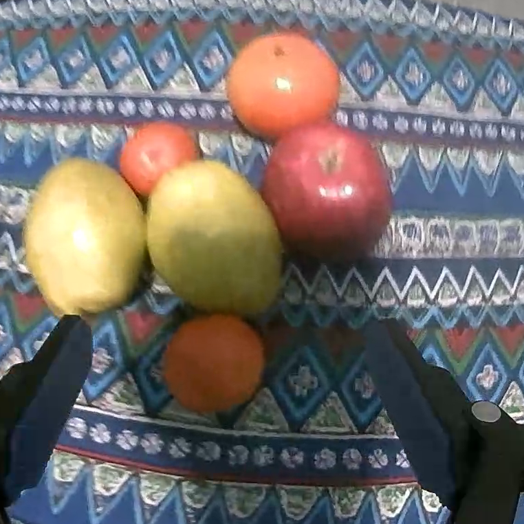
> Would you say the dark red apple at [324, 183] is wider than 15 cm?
No.
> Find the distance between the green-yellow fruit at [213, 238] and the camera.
18.4 cm.
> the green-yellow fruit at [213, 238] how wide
6.1 cm.
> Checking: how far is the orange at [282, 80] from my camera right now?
21.9 cm.
